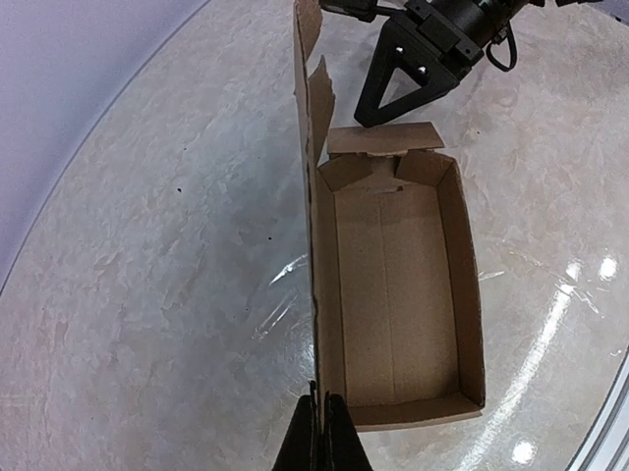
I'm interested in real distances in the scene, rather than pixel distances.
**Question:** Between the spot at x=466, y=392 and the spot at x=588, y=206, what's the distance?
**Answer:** 19.9 cm.

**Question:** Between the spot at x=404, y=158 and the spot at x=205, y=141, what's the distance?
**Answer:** 22.9 cm.

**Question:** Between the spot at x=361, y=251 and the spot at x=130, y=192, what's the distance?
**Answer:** 28.8 cm.

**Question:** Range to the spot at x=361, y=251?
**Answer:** 26.8 cm.

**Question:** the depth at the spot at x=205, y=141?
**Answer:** 36.9 cm.

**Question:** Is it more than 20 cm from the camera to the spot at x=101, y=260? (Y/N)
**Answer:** Y.

